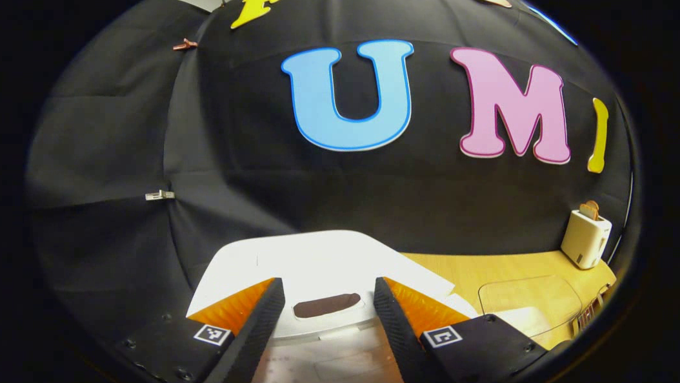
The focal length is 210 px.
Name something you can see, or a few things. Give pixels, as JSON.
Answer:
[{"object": "white rice cooker", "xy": [319, 268]}]

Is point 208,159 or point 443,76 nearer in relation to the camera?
point 443,76

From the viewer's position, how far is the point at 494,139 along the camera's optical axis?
35.8 centimetres

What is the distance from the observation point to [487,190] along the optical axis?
1.369 ft

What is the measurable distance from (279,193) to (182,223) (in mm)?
380

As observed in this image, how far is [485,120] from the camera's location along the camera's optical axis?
35.0 cm

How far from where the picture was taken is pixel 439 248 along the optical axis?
519 millimetres

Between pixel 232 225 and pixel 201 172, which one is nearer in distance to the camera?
pixel 201 172

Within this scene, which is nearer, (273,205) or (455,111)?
(455,111)

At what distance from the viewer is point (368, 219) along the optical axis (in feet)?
1.80

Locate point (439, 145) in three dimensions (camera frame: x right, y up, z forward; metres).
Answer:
(0.224, 0.117, 0.414)

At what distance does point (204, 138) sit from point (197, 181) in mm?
174

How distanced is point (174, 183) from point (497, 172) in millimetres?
958

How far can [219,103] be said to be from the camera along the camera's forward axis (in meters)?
0.55

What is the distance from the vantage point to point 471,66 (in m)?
0.31

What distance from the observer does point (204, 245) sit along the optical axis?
60.5 centimetres

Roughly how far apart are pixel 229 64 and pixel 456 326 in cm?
83.0

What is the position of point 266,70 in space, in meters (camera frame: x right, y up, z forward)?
(-0.208, 0.399, 0.470)
